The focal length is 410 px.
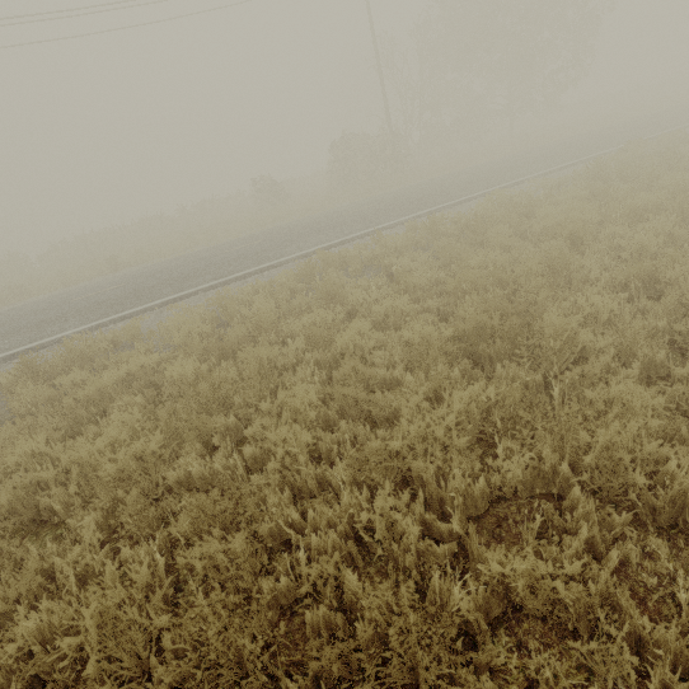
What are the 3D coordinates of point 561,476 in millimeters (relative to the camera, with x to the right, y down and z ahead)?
(1649, 1003, 3201)

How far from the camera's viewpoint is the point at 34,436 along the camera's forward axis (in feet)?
15.5

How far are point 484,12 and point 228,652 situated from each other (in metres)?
31.9

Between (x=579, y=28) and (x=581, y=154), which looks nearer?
(x=581, y=154)

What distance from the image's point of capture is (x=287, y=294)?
326 inches

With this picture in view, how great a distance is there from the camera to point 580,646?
7.15ft

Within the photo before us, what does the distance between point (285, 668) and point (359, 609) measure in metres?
0.57

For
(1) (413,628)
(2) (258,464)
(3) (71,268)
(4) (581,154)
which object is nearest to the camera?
(1) (413,628)

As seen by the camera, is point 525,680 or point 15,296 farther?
point 15,296

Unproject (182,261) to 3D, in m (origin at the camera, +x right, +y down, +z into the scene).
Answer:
(-6.02, -3.09, 14.75)

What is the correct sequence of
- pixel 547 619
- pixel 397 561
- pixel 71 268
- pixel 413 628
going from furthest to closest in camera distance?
pixel 71 268
pixel 397 561
pixel 547 619
pixel 413 628

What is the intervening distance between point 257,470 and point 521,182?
48.4ft

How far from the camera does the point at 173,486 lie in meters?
4.08

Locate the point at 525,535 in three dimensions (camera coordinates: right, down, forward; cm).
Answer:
(129, 137, 299)

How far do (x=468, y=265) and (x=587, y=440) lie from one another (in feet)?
16.1

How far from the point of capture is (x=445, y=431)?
3.87 meters

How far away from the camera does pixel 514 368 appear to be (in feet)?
14.2

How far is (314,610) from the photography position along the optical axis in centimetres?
260

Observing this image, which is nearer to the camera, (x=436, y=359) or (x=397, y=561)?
(x=397, y=561)

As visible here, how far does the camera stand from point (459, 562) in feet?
9.71

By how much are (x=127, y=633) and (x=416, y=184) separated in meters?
20.5

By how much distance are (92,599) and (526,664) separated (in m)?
2.58
